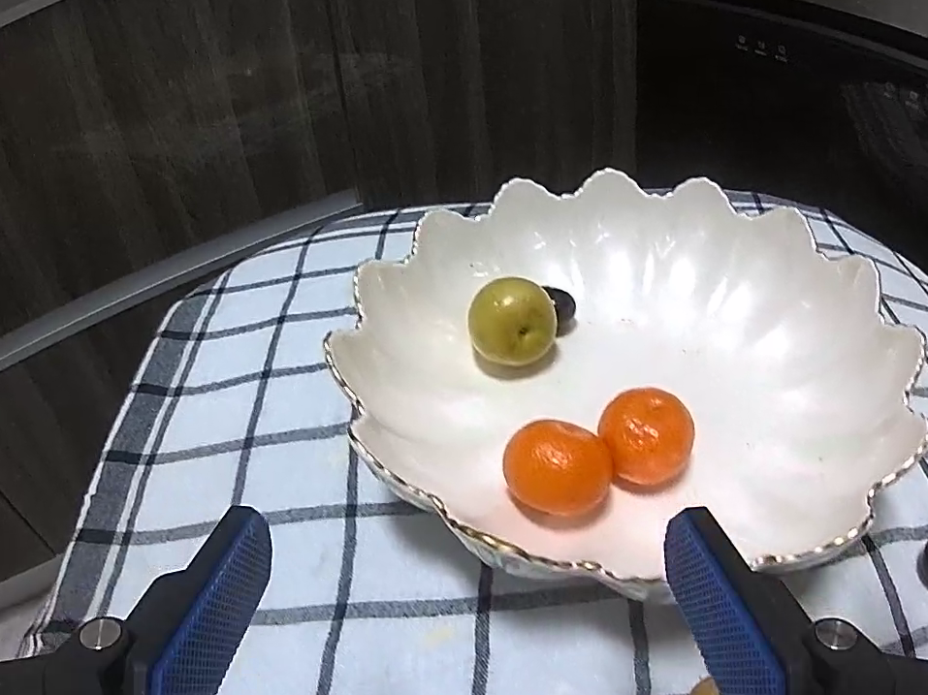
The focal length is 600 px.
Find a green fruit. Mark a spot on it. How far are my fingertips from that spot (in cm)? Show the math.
Where the fingertips would meet: pixel (466, 511), depth ~ 13.1 cm
Green fruit: pixel (509, 311), depth ~ 30.7 cm
Ahead = object depth - fingertip depth = 30.7 - 13.1 = 17.6 cm
Right of the fingertips ~ 2.2 cm
Down from the fingertips ~ -5.8 cm
Straight-line distance = sqrt(ahead**2 + right**2 + down**2) = sqrt(17.6**2 + 2.2**2 + (-5.8)**2) = 18.7 cm
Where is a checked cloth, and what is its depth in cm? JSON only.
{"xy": [385, 652], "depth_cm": 21.7}
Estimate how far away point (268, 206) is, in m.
0.628
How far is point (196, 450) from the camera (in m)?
0.306
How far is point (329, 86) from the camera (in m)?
0.587
